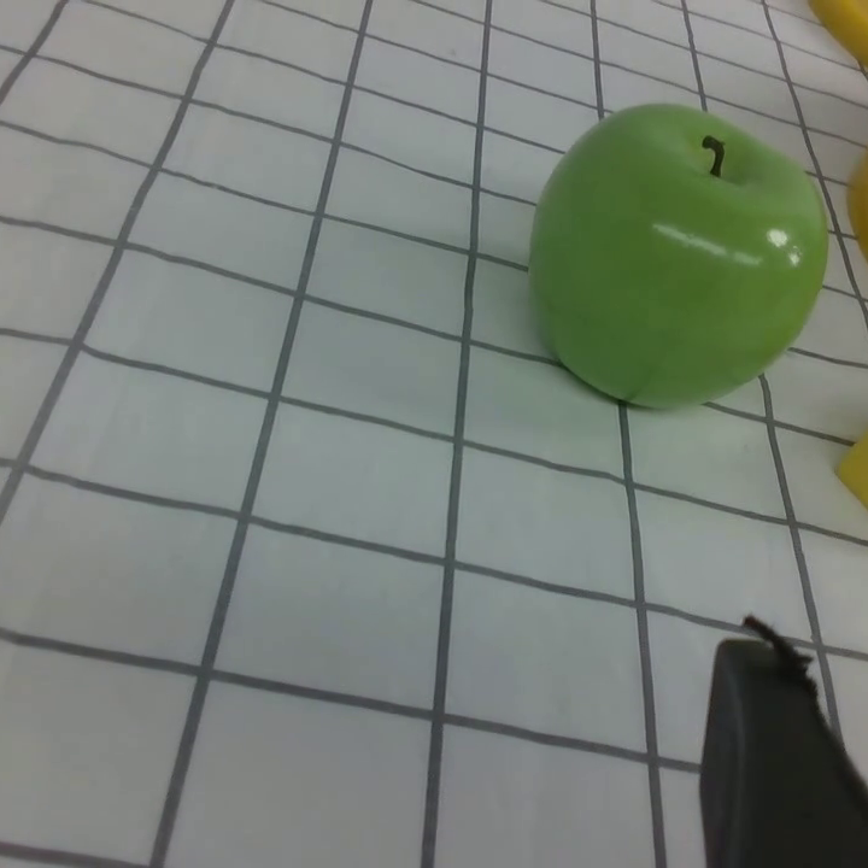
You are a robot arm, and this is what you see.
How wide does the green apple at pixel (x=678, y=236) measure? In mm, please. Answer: 76 mm
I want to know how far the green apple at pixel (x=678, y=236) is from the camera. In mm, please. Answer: 263 mm
